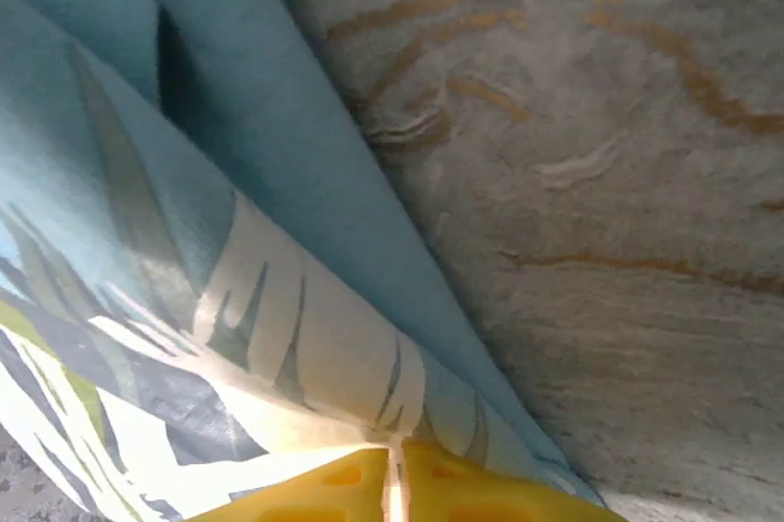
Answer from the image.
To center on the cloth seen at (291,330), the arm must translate left.
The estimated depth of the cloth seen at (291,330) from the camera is 6 cm.
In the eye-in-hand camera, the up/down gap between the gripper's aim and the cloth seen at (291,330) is 4 cm up.
